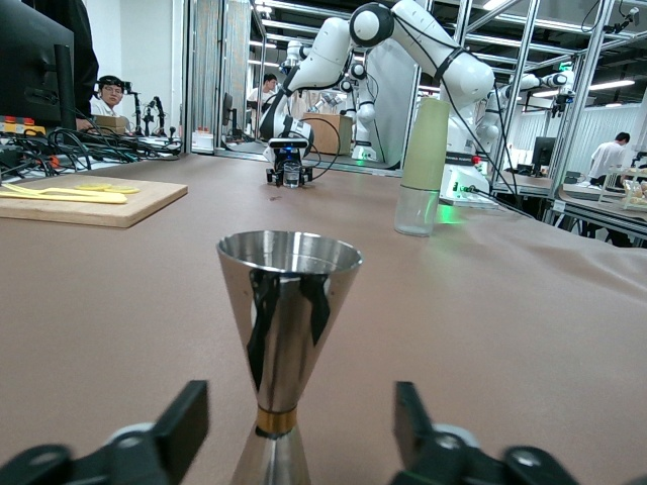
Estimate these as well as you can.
* **larger camera distance the spot at x=593, y=321 or the jigger at x=288, y=324:** the spot at x=593, y=321
* **additional distance the spot at x=284, y=133 beyond the spot at x=106, y=389:** 93.6 centimetres
* **estimated depth of the spot at x=271, y=299:** 11.2 centimetres
